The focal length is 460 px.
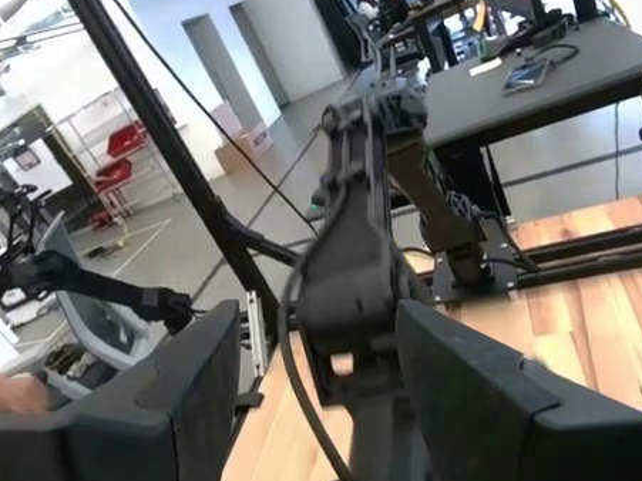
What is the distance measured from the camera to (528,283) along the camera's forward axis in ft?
2.331

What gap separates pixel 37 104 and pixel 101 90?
0.702 meters

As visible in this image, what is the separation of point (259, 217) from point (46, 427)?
4.145 meters

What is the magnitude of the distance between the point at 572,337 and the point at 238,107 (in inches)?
224.23

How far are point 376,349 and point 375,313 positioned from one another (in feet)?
0.091

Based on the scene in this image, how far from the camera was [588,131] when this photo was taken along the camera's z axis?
2.983 meters

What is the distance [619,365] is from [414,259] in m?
0.397

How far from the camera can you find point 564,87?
922mm

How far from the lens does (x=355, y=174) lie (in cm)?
34.2

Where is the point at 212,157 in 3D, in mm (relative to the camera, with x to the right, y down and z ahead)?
(-1380, -1056, 5747)

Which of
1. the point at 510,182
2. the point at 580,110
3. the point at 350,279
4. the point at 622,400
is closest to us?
the point at 350,279

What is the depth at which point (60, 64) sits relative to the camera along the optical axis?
4757 mm

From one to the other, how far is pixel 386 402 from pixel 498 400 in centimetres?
22.2

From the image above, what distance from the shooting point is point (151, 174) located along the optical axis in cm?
539.5

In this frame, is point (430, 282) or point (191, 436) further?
point (430, 282)

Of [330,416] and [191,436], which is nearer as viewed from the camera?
[191,436]

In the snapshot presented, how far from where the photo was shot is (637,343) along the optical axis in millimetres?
561

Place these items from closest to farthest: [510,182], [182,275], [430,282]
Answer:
[430,282] → [510,182] → [182,275]

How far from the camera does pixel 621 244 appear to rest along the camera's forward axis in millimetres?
692

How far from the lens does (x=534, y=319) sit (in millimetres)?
655

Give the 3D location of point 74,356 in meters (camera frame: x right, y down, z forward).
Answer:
(-1.014, 0.478, 1.811)

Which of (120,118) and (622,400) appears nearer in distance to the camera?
(622,400)

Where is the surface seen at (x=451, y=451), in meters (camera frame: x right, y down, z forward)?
(0.023, 0.037, 0.083)
